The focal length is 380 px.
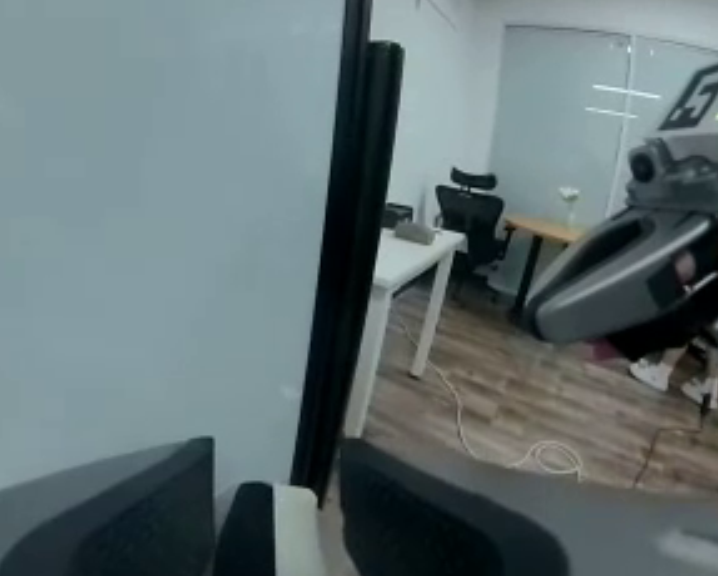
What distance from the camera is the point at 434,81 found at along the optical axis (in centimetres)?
248.4

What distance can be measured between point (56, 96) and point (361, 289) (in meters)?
0.17

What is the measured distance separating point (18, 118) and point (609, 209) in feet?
12.33

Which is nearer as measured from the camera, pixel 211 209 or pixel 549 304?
pixel 211 209

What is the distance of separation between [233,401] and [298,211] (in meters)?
0.09

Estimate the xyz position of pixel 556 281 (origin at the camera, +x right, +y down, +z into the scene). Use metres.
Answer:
(0.116, -0.003, 0.219)

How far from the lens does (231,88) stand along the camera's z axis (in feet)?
0.33

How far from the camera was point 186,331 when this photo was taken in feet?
0.38

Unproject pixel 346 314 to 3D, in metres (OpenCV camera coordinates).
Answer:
(-0.007, 0.014, 0.207)

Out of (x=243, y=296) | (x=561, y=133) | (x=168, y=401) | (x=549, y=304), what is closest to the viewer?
(x=168, y=401)

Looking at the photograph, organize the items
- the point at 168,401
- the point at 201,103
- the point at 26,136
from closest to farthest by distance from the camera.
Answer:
the point at 26,136, the point at 201,103, the point at 168,401

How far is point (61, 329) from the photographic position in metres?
0.07

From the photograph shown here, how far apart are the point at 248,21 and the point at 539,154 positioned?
3685 mm

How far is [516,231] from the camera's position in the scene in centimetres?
322.0

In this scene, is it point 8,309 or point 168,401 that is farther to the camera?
point 168,401

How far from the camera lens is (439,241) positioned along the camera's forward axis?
1.66 meters

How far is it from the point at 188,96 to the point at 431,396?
6.377ft

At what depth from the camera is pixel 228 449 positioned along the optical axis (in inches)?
6.30

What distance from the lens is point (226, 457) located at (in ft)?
0.53

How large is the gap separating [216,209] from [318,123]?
6.3 centimetres

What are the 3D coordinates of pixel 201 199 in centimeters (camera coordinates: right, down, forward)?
(-4.7, -2.7, 10.4)

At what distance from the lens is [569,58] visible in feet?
9.41
